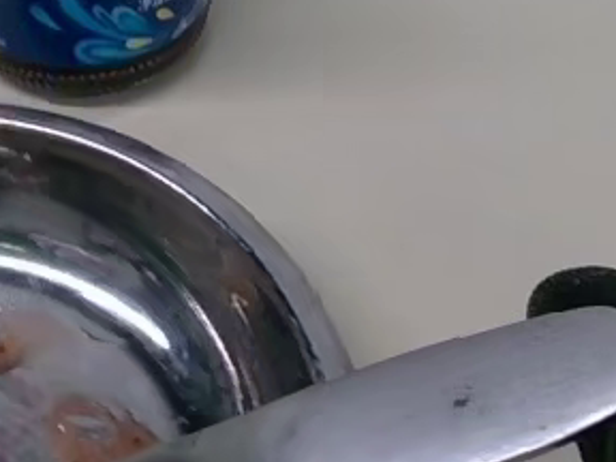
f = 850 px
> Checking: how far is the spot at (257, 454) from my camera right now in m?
0.083
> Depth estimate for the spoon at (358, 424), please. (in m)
0.081
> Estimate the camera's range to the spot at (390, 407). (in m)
0.081
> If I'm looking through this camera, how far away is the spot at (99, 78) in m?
0.182
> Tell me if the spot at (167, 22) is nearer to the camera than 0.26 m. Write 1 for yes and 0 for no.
1
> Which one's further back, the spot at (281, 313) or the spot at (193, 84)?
spot at (193, 84)
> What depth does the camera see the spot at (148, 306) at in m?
0.144
